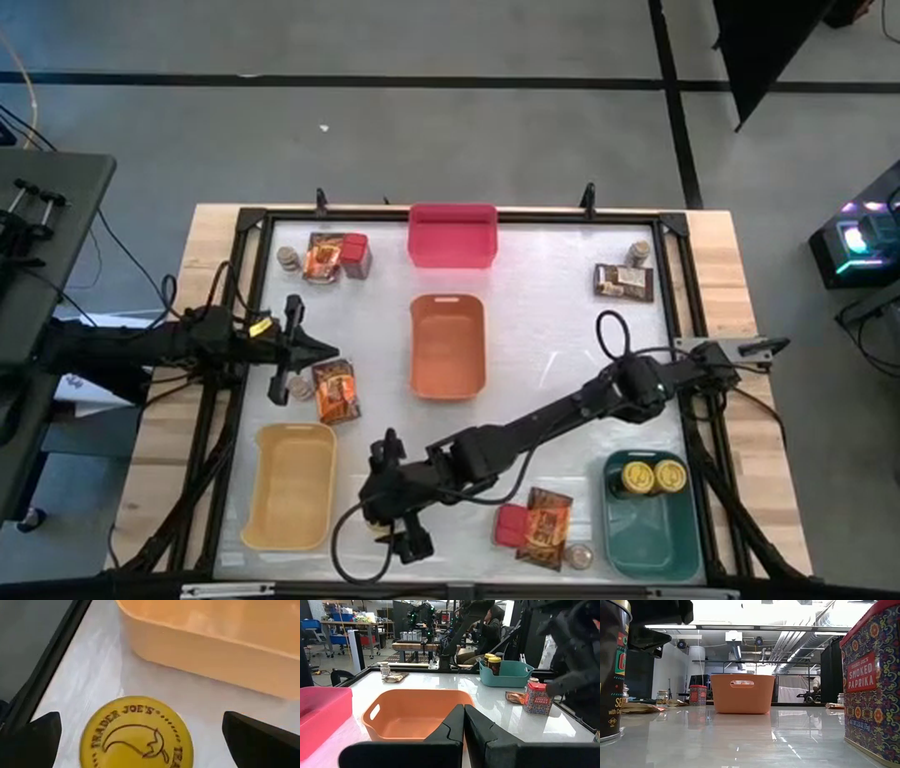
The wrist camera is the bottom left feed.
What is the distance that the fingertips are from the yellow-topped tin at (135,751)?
My estimate: 1.7 centimeters.

